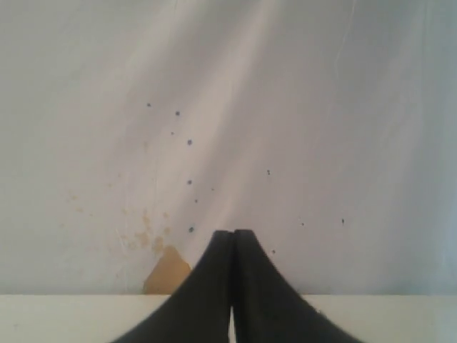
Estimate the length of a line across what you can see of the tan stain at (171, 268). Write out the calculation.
Actual size ≈ 9.2 cm
Opposite edges: (157, 293), (180, 255)
Apparent size = sqrt((180 - 157)^2 + (293 - 255)^2) = 44 px
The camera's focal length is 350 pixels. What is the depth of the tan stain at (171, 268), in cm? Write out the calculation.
Depth = focal length * actual size / apparent size = 350 * 9.2 / 44 = 73.2 cm
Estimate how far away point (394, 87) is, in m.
0.695
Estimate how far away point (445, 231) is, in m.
0.785
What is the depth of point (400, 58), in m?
0.683
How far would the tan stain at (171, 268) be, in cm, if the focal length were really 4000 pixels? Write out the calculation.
Depth = focal length * actual size / apparent size = 4000 * 9.2 / 44 = 836.4 cm
